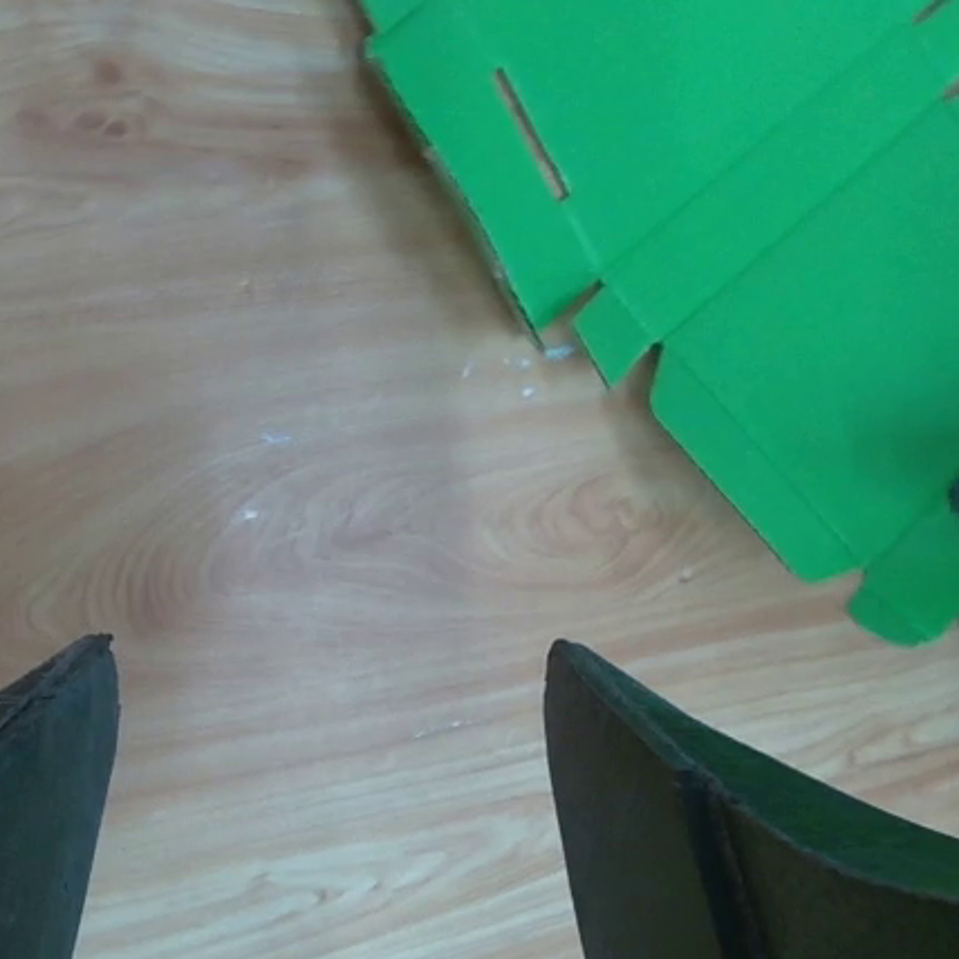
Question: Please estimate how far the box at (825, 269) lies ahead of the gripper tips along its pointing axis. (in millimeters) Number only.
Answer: 140

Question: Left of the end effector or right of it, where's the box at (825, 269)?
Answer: right

